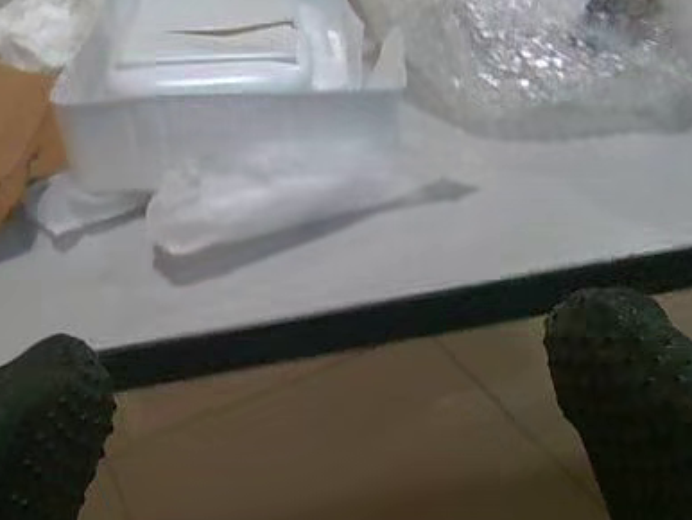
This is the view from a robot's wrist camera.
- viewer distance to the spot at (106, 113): 21.8 cm
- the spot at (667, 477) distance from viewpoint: 7.5 cm
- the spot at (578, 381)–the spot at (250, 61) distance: 18.1 cm
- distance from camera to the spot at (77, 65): 24.0 cm
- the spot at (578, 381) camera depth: 9.2 cm
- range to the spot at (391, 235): 22.8 cm
